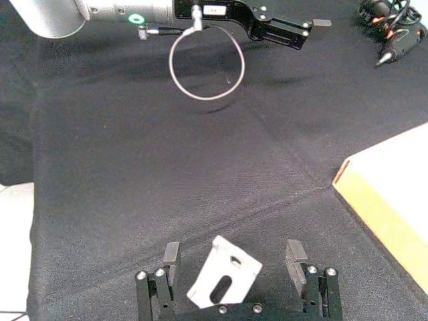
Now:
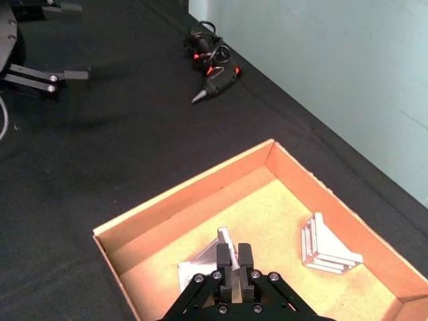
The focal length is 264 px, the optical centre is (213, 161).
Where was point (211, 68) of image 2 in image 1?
[392, 32]
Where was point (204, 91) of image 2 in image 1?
[390, 54]
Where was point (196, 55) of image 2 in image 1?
[375, 19]
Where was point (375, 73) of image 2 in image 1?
out of view
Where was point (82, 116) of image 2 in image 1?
[276, 75]
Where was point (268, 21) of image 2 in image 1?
out of view
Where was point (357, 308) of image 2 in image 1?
out of view
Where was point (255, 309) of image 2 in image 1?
on the gripper
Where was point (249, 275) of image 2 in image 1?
on the gripper
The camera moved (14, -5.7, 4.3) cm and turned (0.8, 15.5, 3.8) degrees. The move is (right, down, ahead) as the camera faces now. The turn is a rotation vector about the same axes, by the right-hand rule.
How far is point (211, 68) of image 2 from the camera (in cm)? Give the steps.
In image 1: (392, 32)
Lens distortion: small
Without the rotation = (392, 32) rotated by (-0.8, -15.5, -3.8) degrees = (294, 44)
Shift in x = 294 − 211 = 83 px
Pixels from centre = 294 − 213 = 81 px
Depth = (focal length × move right − pixels from centre × move ahead) ÷ shift = (264 × 14 − 81 × 4.3) ÷ 83 = (3696 − 348.3) ÷ 83 = 3347.7 ÷ 83 = 40.3 cm
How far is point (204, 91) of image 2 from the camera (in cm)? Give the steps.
In image 1: (390, 54)
Lens distortion: small
Without the rotation = (390, 54) rotated by (-0.8, -15.5, -3.8) degrees = (294, 63)
Shift in x = 294 − 204 = 90 px
Pixels from centre = 294 − 213 = 81 px
Depth = (focal length × move right − pixels from centre × move ahead) ÷ shift = (264 × 14 − 81 × 4.3) ÷ 90 = (3696 − 348.3) ÷ 90 = 3347.7 ÷ 90 = 37.2 cm
